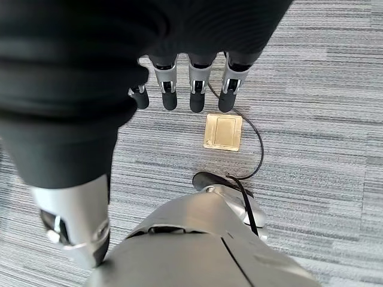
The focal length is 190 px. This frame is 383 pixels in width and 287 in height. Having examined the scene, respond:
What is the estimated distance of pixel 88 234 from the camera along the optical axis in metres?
0.067

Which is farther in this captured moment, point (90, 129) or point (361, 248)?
point (361, 248)

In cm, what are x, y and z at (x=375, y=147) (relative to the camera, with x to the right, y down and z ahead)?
(52.6, -1.4, 51.3)

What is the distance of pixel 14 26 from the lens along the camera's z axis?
0.036m

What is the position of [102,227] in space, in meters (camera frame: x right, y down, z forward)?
(-0.030, 0.029, 0.072)

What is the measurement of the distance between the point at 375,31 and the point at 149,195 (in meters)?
0.806

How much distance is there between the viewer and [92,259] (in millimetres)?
75

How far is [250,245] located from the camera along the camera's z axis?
0.106 m

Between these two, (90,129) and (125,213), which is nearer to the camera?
(90,129)

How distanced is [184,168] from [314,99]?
0.421 meters

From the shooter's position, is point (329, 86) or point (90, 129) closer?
point (90, 129)

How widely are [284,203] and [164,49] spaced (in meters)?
0.589

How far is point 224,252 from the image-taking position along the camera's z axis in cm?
9.9

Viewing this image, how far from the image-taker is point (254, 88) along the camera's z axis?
1.858 feet

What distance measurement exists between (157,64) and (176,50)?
6.0 cm

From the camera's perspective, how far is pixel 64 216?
60mm

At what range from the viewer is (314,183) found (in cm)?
53.5
